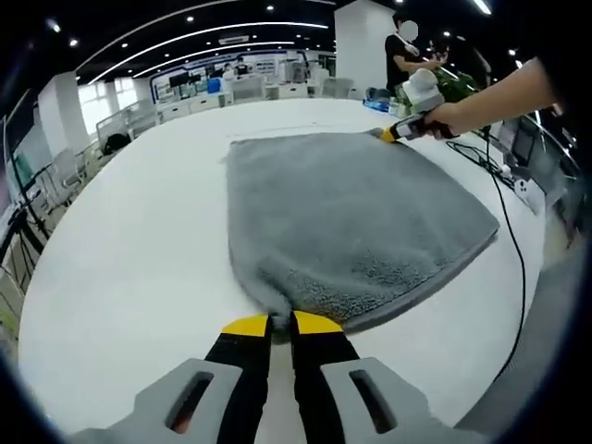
How far does the camera sit from the white table near x=139, y=249? Measure in centimetres. -> 16.8
Depth-wise, which is further back, the spot at x=243, y=68 or the grey towel near x=352, y=216? -> spot at x=243, y=68
Need depth of the spot at x=226, y=357 from the camera. Measure in centimetres. -> 6.4
Could you check which is nearer to the camera, the spot at x=419, y=126 or the spot at x=372, y=267? -> spot at x=372, y=267
Depth-wise, which is further back, the spot at x=197, y=92 or the spot at x=315, y=134? -> spot at x=197, y=92
